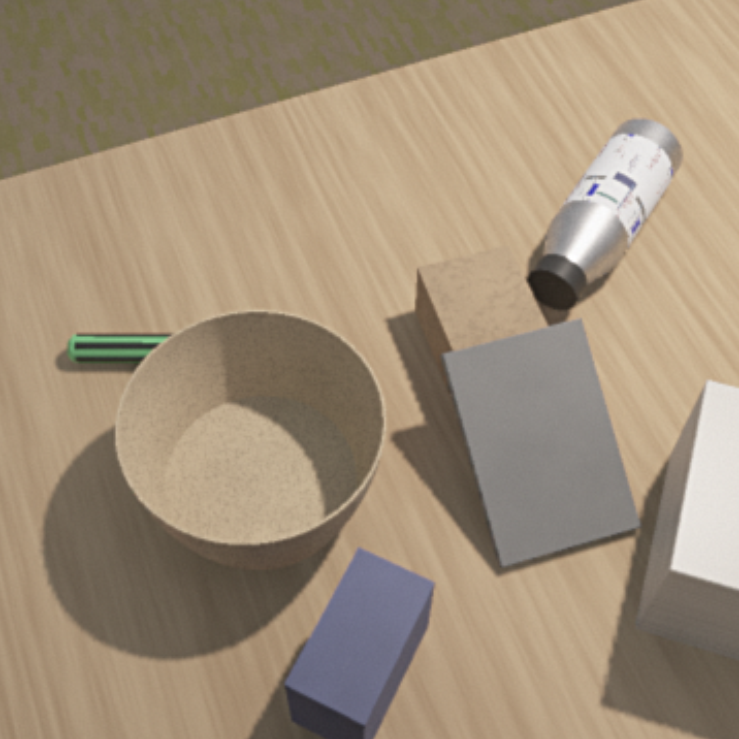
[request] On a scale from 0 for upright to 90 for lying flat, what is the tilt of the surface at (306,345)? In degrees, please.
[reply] 10
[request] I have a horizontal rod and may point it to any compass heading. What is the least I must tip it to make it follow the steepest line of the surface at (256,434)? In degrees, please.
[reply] 0
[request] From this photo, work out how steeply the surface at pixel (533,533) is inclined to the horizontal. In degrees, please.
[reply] 28
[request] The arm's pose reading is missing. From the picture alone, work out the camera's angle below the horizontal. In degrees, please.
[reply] 57
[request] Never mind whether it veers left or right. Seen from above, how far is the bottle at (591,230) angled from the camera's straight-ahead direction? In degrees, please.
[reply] 32
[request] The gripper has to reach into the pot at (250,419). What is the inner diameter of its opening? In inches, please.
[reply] 4.8
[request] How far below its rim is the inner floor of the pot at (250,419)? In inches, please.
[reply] 2.3
